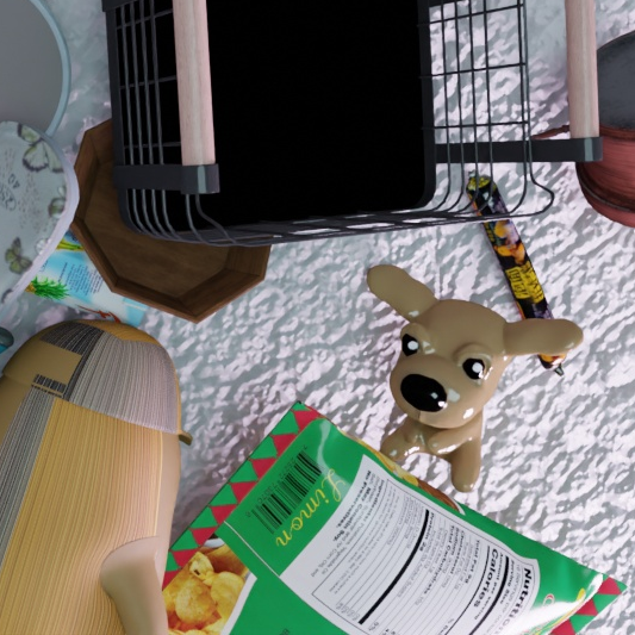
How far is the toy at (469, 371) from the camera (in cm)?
66.7
